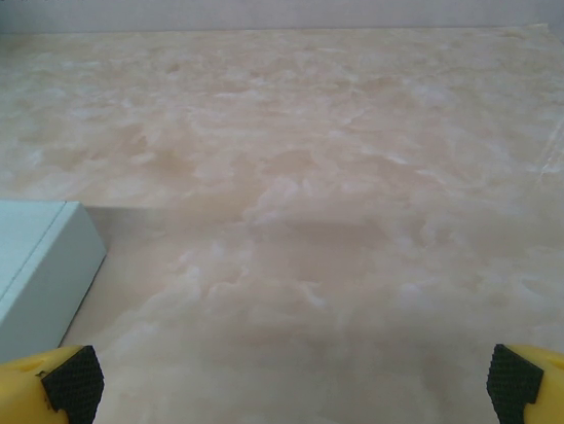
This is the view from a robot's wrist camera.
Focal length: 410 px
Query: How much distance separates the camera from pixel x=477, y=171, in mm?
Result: 259 millimeters.
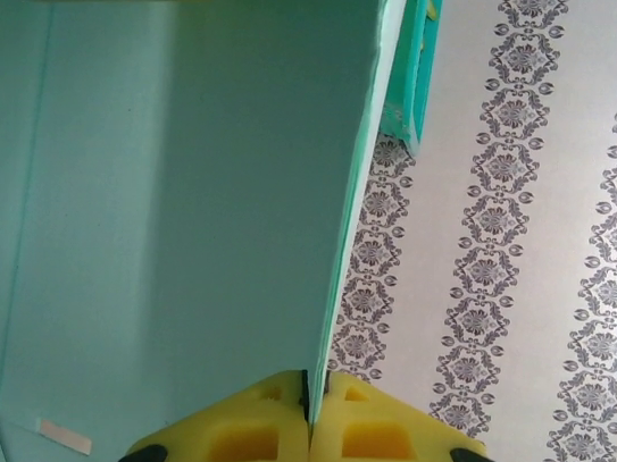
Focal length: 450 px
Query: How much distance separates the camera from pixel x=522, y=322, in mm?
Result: 506 millimeters.
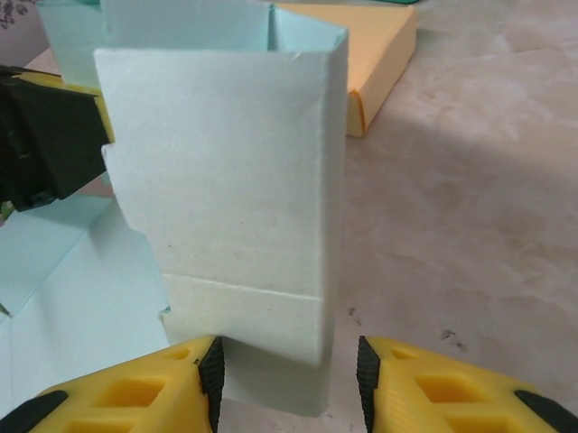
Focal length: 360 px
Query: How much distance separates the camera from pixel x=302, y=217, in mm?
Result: 68 millimeters.
